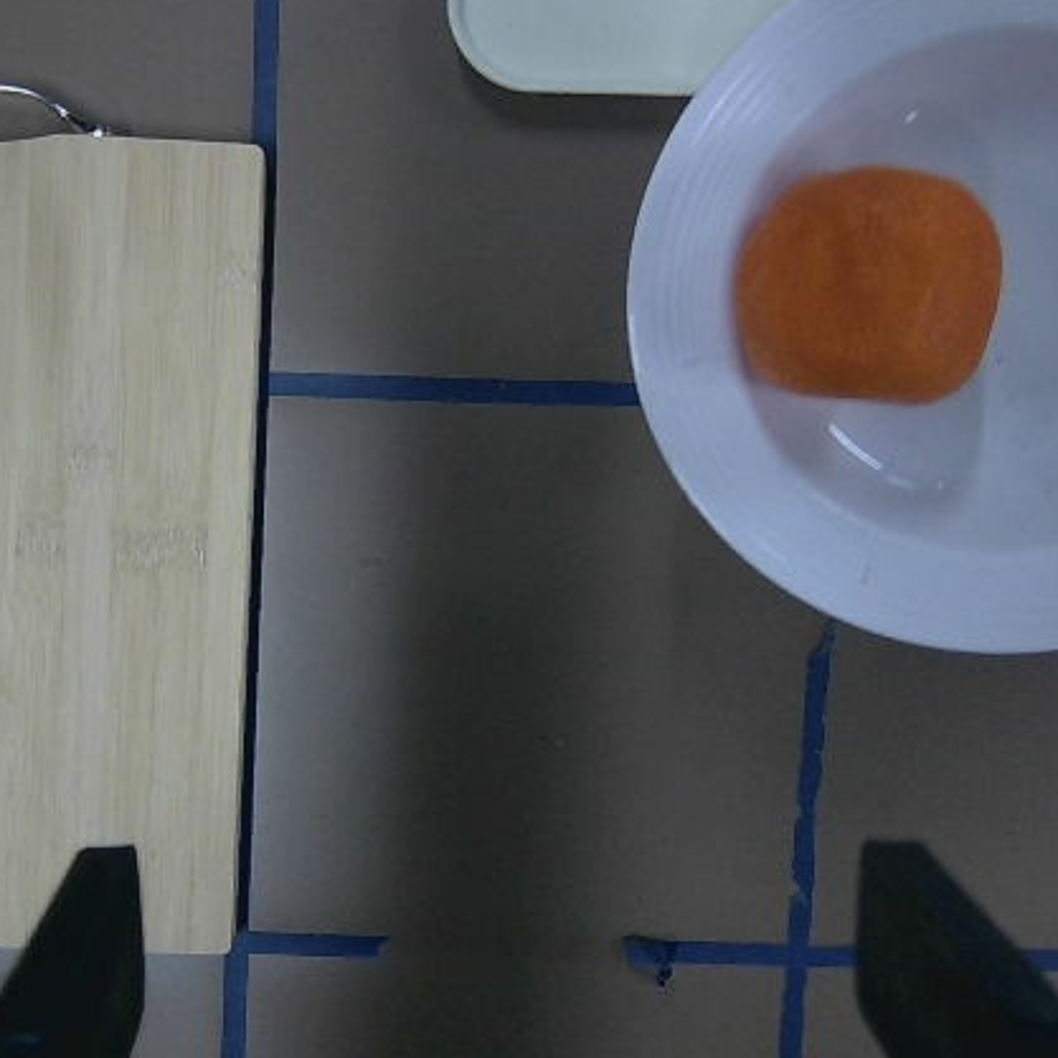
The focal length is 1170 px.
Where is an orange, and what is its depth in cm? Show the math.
Location: (868, 285)
Endpoints: (737, 272), (997, 293)
Size in the image = √((997 − 737)² + (293 − 272)²) = 261 px
Actual size ≈ 9.9 cm
Depth = focal length × actual size / size in the image = 1170 × 9.9 / 261 = 44.4 cm
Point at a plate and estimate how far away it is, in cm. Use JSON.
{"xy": [901, 574], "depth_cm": 44.3}
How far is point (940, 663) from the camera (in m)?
0.494
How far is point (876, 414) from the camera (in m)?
0.463
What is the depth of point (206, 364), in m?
0.465
